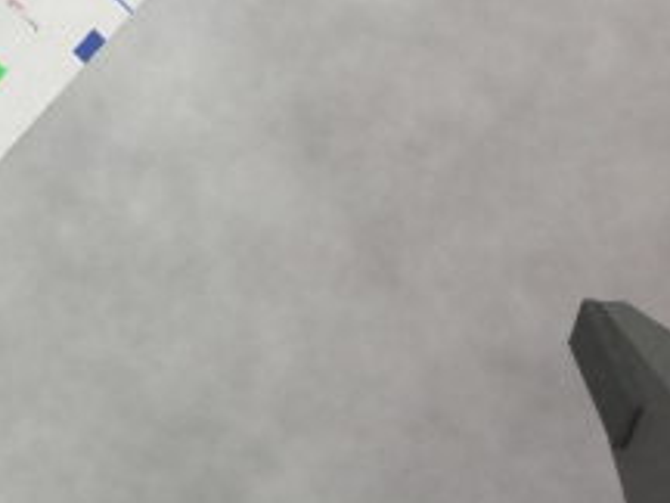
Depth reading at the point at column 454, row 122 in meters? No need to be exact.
Its depth is about 0.33 m.
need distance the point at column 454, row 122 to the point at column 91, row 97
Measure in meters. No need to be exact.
Somewhere around 0.13 m.
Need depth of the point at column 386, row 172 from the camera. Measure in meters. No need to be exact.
I'd say 0.33 m.
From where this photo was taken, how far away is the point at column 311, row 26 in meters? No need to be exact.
Looks like 0.31 m.
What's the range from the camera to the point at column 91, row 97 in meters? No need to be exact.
0.32 m.
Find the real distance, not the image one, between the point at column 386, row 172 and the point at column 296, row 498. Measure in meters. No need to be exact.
They're about 0.13 m apart.
